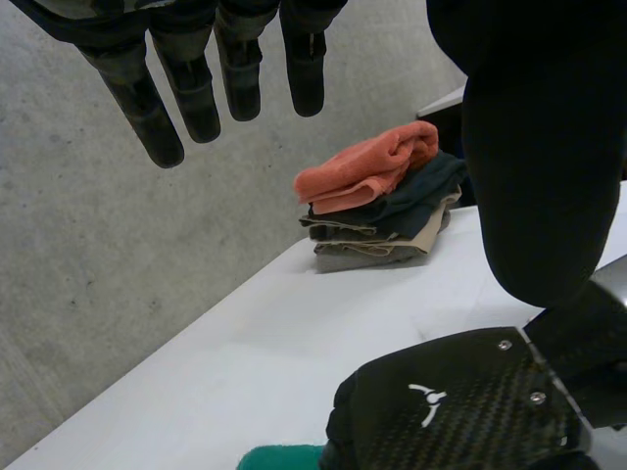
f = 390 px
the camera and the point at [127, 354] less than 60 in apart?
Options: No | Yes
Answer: Yes
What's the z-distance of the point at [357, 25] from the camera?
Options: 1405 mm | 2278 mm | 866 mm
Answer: 1405 mm
